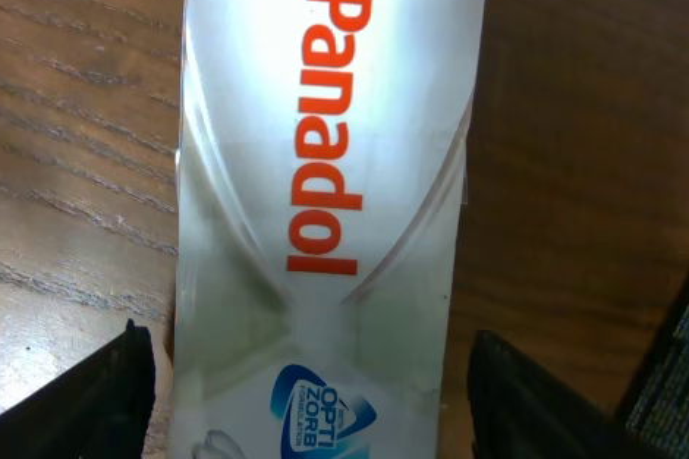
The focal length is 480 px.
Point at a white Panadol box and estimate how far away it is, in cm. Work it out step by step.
Position in the image: (330, 53)
Opposite edges: (179, 198), (458, 213)
Apparent size = sqrt((458 - 179)**2 + (213 - 198)**2) = 279 px
Actual size ~ 4.8 cm
Distance from the camera = focal length * actual size / apparent size = 480 * 4.8 / 279 = 8.3 cm
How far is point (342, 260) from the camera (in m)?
0.081
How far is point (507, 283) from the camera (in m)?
0.116
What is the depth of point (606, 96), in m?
0.117
